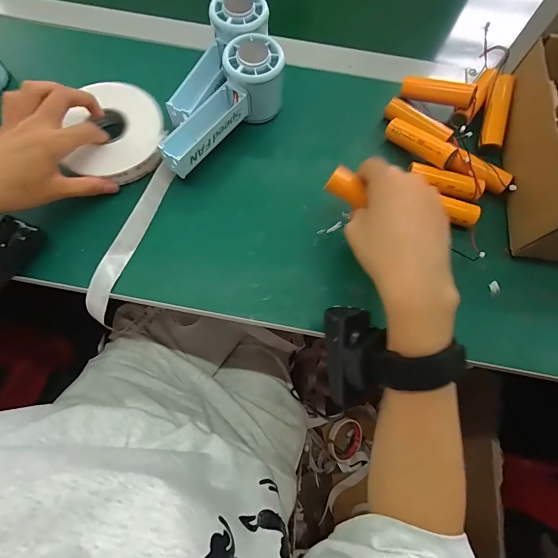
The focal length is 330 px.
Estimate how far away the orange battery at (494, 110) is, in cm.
34.2
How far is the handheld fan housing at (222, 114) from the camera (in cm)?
32.1
